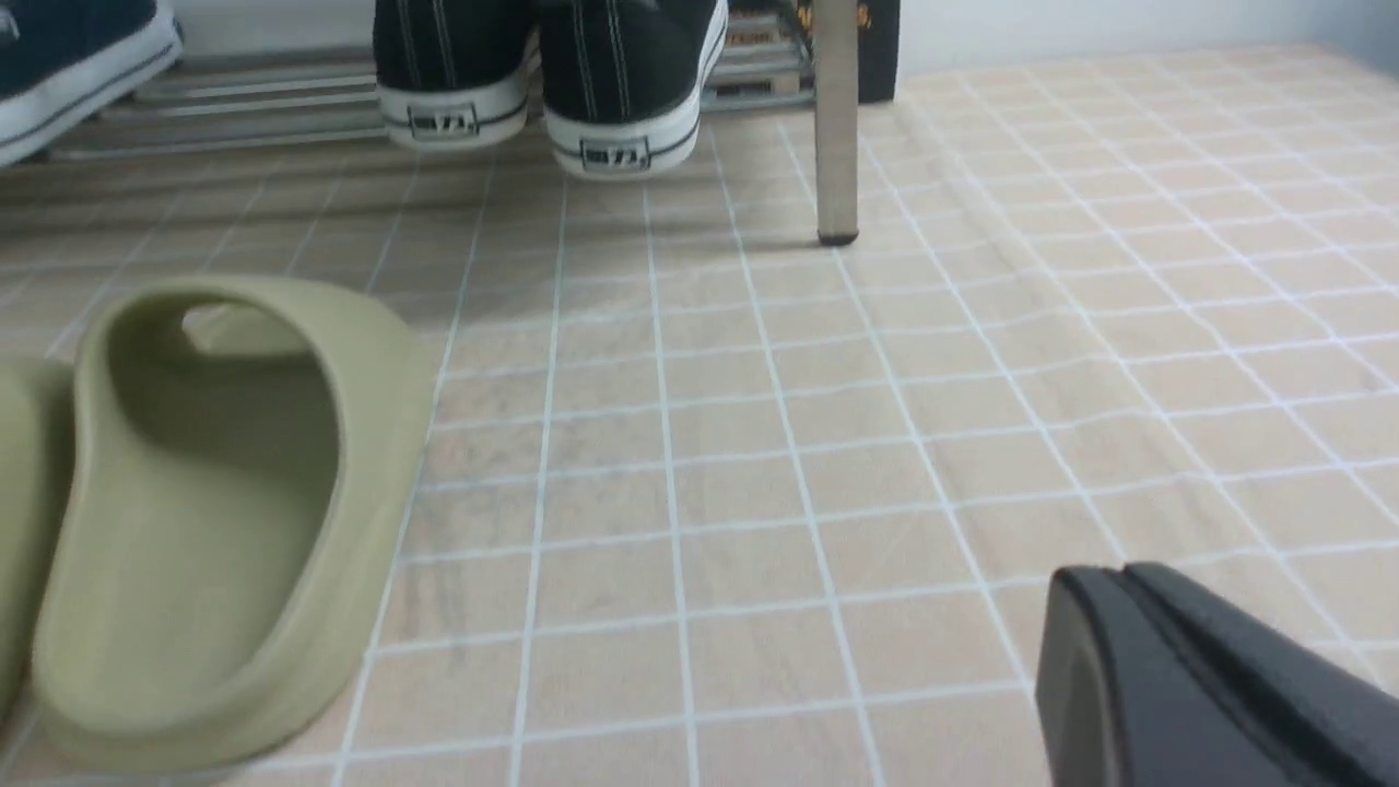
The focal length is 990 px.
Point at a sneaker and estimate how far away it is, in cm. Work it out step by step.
Location: (629, 50)
Edge pixels: (544, 90), (702, 90)
Apparent size = 702 - 544 = 158 px
Actual size ~ 7.1 cm
Depth = focal length * actual size / apparent size = 990 * 7.1 / 158 = 44.5 cm
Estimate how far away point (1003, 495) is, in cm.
34.9
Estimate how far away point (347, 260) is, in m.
0.537
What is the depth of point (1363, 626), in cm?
29.1
